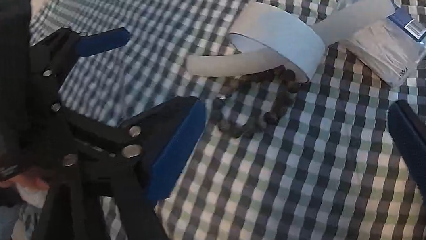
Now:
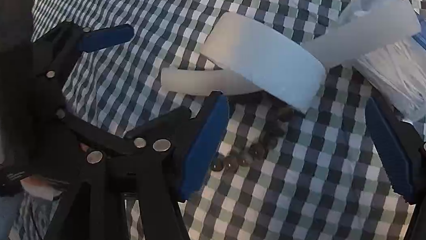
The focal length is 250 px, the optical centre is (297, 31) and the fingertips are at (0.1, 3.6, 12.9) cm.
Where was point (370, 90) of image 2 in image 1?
[362, 67]
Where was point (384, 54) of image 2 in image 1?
[370, 35]
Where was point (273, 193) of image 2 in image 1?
[284, 153]
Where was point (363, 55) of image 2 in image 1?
[353, 34]
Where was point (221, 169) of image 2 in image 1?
[239, 135]
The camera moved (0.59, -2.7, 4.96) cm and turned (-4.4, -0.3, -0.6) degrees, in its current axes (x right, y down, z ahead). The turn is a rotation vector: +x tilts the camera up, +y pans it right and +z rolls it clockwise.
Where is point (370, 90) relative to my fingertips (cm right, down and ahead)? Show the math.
Match in image 1: (362, 67)
Lens distortion: small
Corrected for the turn = (362, 67) rotated by (4.4, 0.3, 0.6) degrees = (363, 48)
Parallax in y = 48 - 90 = -42 px
Pixels from centre = 48 - 31 = 17 px
Depth = (focal length * move down - pixels from centre * move ahead) / parallax = (250 * (-2.7) - 17 * 4.96) / (-42) = (-675 - 84.32) / (-42) = -759.32 / (-42) = 18.1 cm
Right of the camera ≈ 5.6 cm
Down from the camera ≈ 4.5 cm
Offset = (right, down, depth) - fingertips = (5.6, 4.5, 18.1) - (0.1, 3.6, 12.9) = (5.5, 0.9, 5.2) cm
Is that point where the fingertips would close? no
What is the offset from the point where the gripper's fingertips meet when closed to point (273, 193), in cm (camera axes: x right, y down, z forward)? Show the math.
Match in image 1: (284, 153)
Lens distortion: too large to triangulate
Depth by eye ≈ 15.0 cm
Right of the camera ≈ -1.7 cm
Down from the camera ≈ 11.5 cm
Offset = (right, down, depth) - fingertips = (-1.7, 11.5, 15.0) - (0.1, 3.6, 12.9) = (-1.8, 7.9, 2.1) cm
Is that point where the fingertips would close? no
